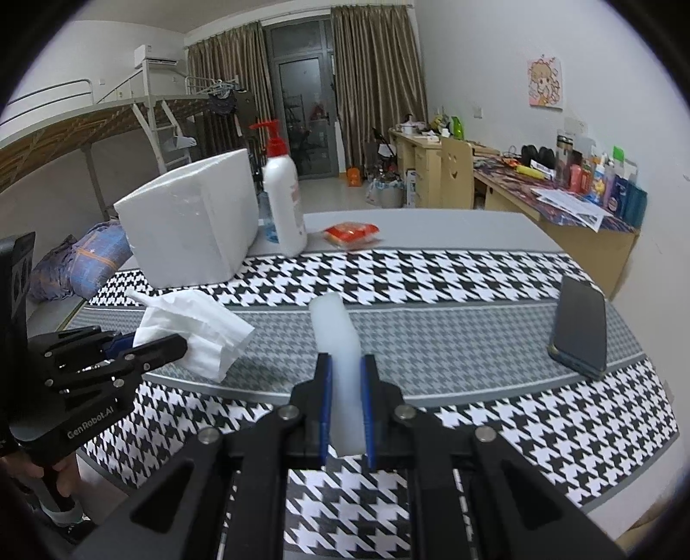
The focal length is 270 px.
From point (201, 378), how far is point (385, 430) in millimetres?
214

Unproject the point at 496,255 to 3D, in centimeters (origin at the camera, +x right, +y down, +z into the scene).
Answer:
(22.3, -5.6, 34.2)

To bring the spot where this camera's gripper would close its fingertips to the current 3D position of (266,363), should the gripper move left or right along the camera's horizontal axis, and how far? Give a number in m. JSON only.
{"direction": "left", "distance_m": 0.074}

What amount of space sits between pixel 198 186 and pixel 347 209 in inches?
95.00

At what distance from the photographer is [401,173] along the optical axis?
2492 mm

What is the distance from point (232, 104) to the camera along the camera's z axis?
2.149 metres

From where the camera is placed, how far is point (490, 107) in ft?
4.399

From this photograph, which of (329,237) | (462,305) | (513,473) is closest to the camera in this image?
(513,473)

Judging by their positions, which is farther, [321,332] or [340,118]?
[340,118]

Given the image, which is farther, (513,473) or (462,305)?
(462,305)

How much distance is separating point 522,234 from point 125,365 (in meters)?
0.550

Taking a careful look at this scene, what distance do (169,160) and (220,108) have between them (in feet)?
3.602

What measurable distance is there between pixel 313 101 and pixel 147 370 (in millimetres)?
3992

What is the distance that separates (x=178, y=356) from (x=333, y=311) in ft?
0.376

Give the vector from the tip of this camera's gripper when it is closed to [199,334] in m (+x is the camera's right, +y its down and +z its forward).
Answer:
(-0.104, -0.008, 0.036)

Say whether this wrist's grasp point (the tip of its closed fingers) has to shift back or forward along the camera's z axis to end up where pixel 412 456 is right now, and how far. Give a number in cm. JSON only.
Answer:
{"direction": "back", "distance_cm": 6.9}

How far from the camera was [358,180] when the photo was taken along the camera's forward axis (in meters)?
3.135

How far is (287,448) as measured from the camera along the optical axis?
65mm

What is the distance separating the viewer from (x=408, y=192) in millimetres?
2380

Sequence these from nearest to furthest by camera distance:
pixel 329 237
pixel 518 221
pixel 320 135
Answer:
pixel 329 237 < pixel 518 221 < pixel 320 135

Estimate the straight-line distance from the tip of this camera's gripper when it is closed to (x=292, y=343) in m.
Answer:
0.131

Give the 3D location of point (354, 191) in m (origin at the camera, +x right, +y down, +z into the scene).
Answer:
(0.112, -1.221, 3.017)

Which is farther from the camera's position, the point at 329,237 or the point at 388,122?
the point at 388,122

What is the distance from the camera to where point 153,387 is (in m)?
0.206

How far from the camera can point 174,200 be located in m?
0.261

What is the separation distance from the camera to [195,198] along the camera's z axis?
26.3 cm

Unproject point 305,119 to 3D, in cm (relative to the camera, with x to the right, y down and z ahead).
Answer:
(-57.7, -249.2, 316.4)
